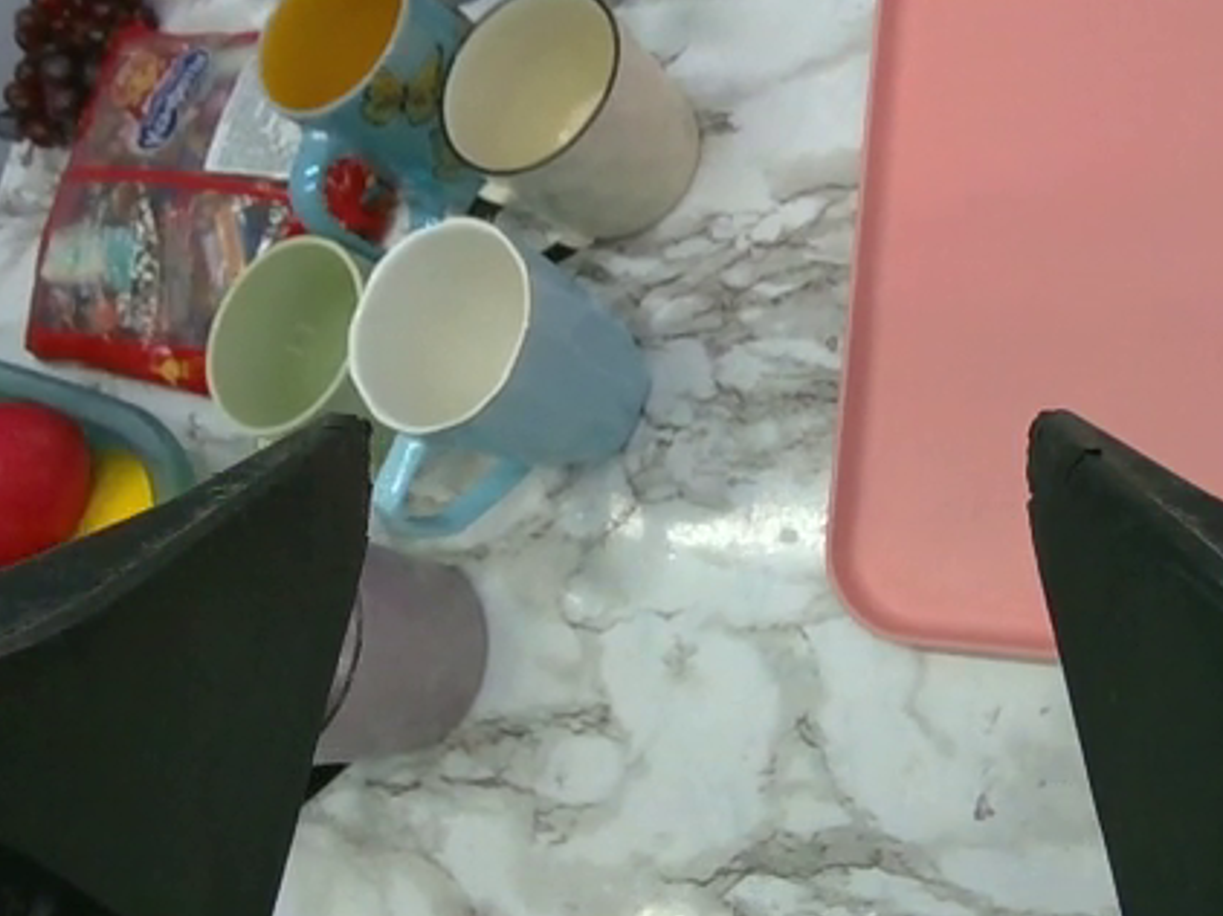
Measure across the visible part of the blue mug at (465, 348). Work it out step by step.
True span ≈ 10.4 cm
Edges: (409, 235), (527, 471)
Apparent span = √((527 - 409)² + (471 - 235)²) = 264 px
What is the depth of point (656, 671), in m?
0.459
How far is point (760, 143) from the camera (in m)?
0.521
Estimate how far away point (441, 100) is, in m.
0.491
